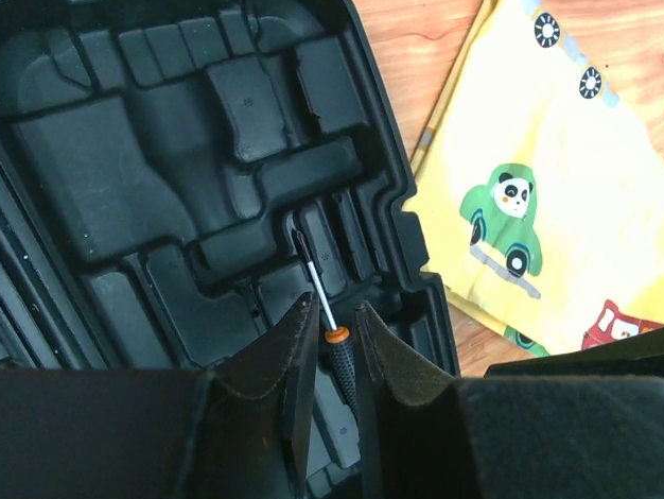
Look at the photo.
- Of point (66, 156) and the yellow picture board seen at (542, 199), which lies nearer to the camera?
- point (66, 156)
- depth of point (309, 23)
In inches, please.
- approximately 7.1 inches
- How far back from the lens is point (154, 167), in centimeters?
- approximately 16.0 centimeters
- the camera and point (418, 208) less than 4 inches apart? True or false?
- false
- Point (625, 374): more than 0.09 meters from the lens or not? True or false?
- true
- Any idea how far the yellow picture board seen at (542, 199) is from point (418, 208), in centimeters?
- approximately 10.2 centimeters
